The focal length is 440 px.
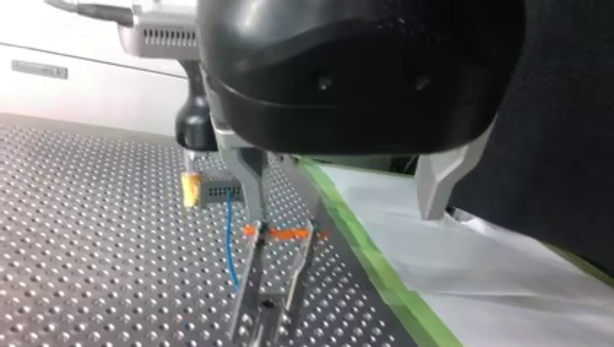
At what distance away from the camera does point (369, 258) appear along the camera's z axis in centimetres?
54.8

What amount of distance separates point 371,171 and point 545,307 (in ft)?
1.44

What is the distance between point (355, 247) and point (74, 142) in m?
0.45

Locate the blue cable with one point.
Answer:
(229, 250)

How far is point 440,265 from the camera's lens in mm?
592

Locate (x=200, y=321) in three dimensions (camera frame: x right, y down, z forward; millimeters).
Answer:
(-94, 113, 371)

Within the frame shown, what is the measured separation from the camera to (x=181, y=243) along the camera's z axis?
1.547 feet

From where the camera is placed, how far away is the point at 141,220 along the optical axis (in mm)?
500

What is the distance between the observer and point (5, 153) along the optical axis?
0.57 metres

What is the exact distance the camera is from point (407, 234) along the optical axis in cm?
65.8

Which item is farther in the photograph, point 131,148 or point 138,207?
point 131,148

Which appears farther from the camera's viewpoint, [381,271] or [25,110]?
[25,110]

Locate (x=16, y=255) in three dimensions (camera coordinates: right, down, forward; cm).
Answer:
(-26.0, 6.0, 38.7)

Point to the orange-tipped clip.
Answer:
[280, 234]

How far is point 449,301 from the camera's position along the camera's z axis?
500 mm

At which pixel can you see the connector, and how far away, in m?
(219, 190), 0.382 m

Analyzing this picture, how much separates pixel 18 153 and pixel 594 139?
0.85 meters

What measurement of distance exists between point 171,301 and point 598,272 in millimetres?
677

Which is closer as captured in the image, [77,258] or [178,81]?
[77,258]

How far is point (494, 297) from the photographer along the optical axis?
0.54 meters

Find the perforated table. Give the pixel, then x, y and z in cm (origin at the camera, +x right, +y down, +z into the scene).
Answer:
(87, 239), at (-22.3, 5.2, 44.0)
